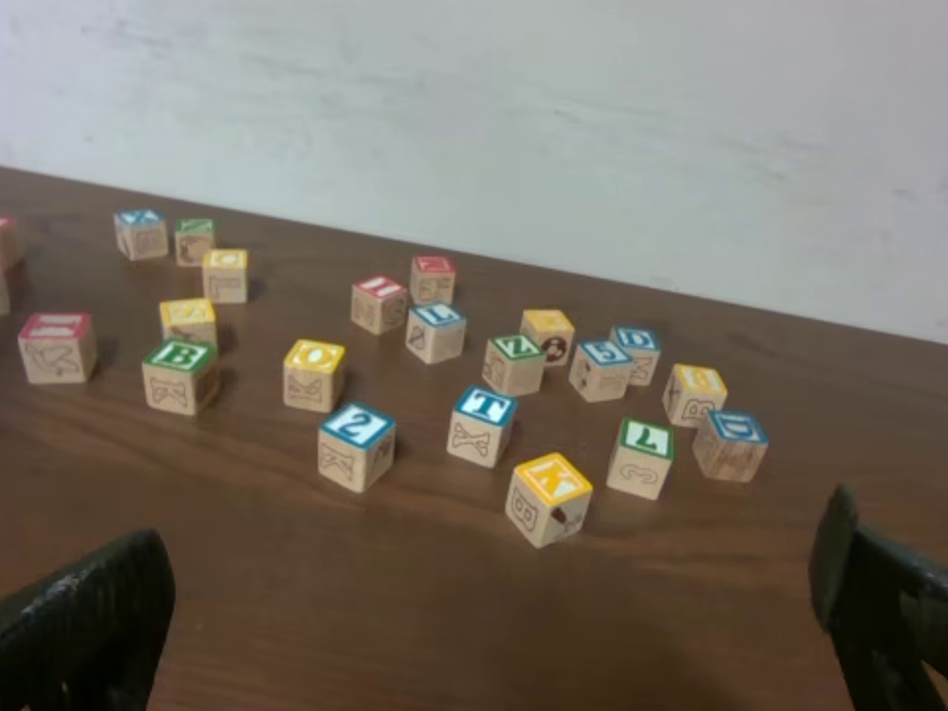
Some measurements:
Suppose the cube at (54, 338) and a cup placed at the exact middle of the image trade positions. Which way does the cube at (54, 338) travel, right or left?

Right

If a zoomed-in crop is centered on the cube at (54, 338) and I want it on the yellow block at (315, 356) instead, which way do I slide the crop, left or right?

Right

